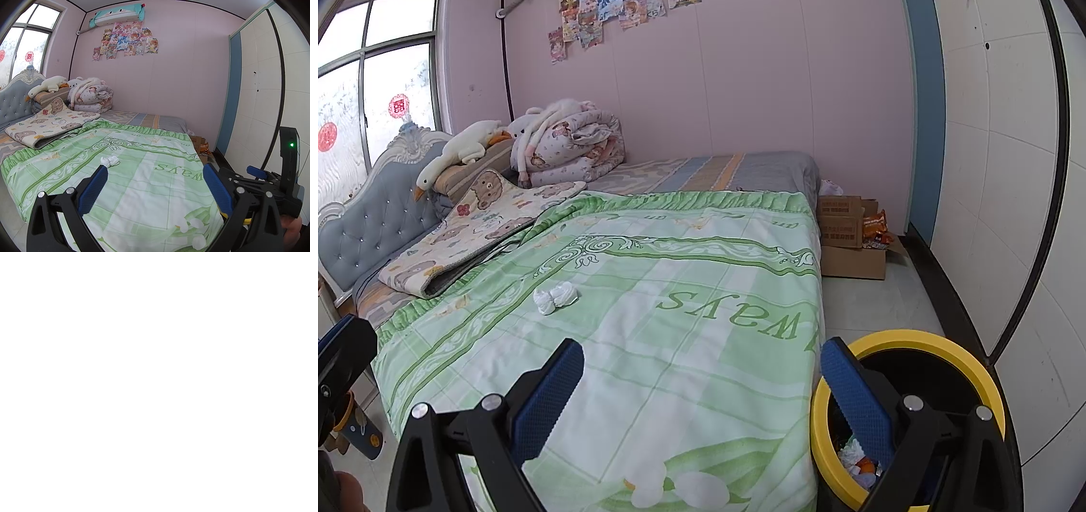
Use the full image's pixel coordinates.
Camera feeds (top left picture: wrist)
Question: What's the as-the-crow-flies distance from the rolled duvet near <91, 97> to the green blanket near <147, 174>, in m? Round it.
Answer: 1.31 m

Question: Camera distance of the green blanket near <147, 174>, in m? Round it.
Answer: 0.46 m

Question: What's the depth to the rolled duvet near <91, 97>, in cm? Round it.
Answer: 131 cm

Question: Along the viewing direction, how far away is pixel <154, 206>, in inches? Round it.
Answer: 12 in

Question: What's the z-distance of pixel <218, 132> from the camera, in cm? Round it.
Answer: 178 cm

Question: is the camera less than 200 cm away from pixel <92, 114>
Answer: yes

